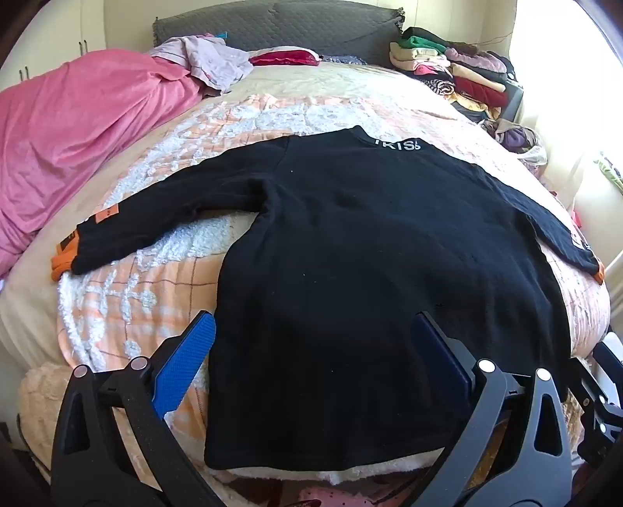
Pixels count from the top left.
For this image, determine the depth of pixel (404, 265).
Answer: 20.3cm
Give the depth of pixel (285, 404) relative to the camera.
Answer: 14.1cm
Given pixel (389, 367) and pixel (469, 117), return the one farther from the camera.
Answer: pixel (469, 117)
Checking: how far is pixel (500, 148) from my camera right now?
Answer: 53.2cm
Is pixel (409, 304) out past 40cm from the camera?
Answer: no
I'd like to know the distance between pixel (285, 404) and pixel (409, 304).
Answer: 12.4cm
what depth is pixel (259, 299) at
Answer: 17.2cm
How much is the distance from pixel (259, 299) to pixel (500, 148)?
Answer: 81.4cm
